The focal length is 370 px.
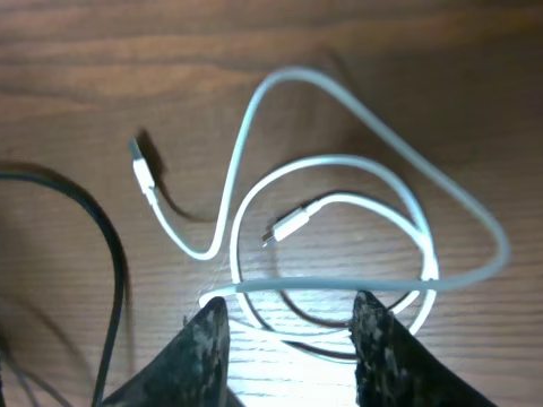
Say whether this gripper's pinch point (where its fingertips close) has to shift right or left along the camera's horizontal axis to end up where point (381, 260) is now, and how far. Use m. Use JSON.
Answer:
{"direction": "right", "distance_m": 0.049}

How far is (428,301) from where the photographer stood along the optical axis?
6.60 inches

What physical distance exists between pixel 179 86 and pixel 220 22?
1.48 inches

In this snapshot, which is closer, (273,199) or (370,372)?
(370,372)

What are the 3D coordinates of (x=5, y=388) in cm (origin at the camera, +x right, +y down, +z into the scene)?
(-16.1, 11.2, 22.5)

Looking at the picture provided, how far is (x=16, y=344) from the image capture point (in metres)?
0.222

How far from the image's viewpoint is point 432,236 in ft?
0.542

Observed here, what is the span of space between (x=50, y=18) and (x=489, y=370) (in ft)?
0.939

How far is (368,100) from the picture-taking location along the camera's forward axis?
0.168 metres

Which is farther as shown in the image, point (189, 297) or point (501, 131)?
point (189, 297)

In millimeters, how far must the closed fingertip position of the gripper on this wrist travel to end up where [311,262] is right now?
86

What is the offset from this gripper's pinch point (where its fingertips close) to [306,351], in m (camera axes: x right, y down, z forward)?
(0.015, 0.039, 0.087)

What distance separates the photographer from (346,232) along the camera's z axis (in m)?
0.174

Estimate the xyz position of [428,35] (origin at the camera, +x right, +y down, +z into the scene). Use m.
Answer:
(0.070, -0.075, 0.160)

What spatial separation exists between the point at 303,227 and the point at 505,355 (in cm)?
10.8

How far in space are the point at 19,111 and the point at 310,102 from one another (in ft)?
0.546

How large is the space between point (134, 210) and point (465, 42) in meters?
0.180

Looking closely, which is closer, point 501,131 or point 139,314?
point 501,131

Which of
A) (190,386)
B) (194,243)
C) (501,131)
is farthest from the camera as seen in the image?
(194,243)

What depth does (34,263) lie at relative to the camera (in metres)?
0.215

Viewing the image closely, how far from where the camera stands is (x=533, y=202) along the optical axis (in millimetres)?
155

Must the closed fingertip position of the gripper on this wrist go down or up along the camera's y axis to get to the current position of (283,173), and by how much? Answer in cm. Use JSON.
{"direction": "up", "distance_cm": 4.9}

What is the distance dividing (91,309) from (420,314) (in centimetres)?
17.5

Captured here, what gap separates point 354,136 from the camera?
170mm

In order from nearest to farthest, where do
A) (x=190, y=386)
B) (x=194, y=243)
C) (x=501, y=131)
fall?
(x=190, y=386) → (x=501, y=131) → (x=194, y=243)

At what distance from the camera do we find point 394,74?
6.49 inches

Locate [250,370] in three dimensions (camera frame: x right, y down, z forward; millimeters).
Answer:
(-11, 86, 189)
